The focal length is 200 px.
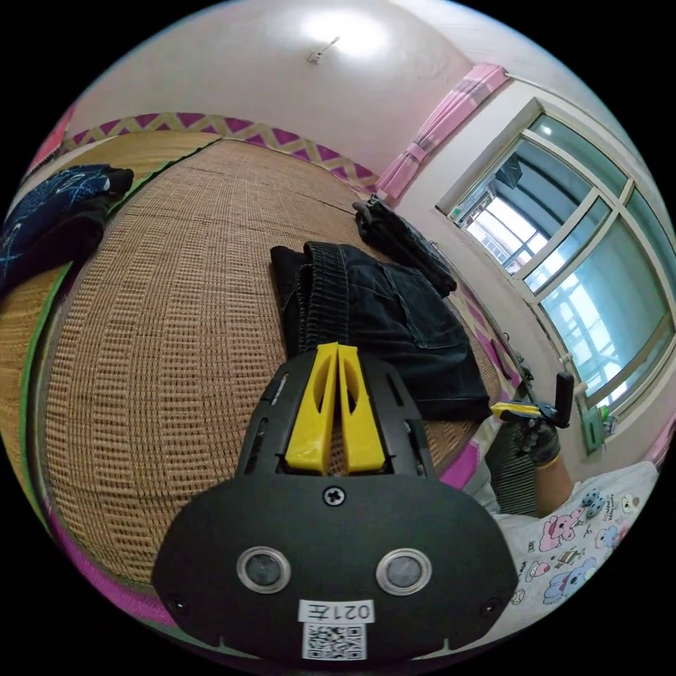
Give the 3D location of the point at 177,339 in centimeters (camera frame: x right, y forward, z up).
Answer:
(-13.2, 12.7, 0.3)

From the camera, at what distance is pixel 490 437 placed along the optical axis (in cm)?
30.4

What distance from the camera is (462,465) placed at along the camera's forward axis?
0.222 m

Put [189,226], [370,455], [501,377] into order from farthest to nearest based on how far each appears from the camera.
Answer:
[501,377]
[189,226]
[370,455]

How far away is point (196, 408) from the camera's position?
112 millimetres

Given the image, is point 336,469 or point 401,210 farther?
point 401,210

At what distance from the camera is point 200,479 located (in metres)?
0.088

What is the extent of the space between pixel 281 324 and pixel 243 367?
60 millimetres

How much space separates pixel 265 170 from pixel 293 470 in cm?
80.4

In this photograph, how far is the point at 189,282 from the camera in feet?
0.516

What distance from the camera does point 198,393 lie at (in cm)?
11.8

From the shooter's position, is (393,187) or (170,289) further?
(393,187)

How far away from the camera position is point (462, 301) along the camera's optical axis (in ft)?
2.512

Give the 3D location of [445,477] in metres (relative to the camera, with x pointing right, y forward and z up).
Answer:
(0.130, 0.195, -0.168)

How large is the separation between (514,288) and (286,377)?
124.2 centimetres

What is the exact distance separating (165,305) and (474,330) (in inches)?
30.89

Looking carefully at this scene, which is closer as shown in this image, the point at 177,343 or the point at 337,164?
the point at 177,343

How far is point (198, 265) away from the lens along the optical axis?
17.3 centimetres

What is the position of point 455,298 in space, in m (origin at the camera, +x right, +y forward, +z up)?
(0.456, 0.714, 0.180)

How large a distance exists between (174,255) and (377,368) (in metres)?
0.237

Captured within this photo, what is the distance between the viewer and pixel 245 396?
13.8cm

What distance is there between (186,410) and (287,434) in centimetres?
9.5

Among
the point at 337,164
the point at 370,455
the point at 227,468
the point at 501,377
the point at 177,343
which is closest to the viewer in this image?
the point at 370,455
